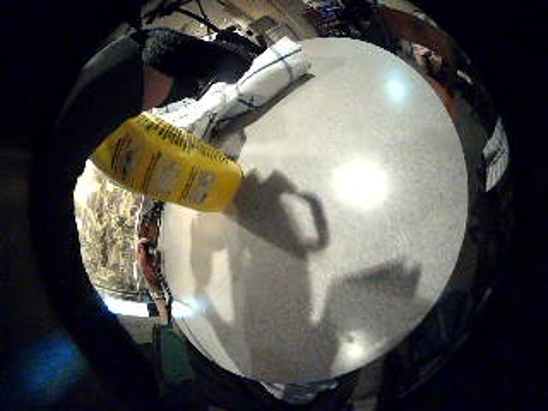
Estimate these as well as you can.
[INFO] the spot at pixel 257,214 range from camera: 0.094 m.
[INFO] the spot at pixel 305,271 depth (from camera): 0.062 m.
[INFO] additional distance the spot at pixel 245,168 beyond the spot at pixel 338,103: 0.041 m.
[INFO] the spot at pixel 218,182 camera depth: 0.090 m.
[INFO] distance from camera to the spot at pixel 365,117: 0.062 m.
[INFO] lens-to-spot at pixel 274,184 distance: 0.092 m.
[INFO] line length the spot at pixel 218,182 to the spot at pixel 305,271: 0.082 m.
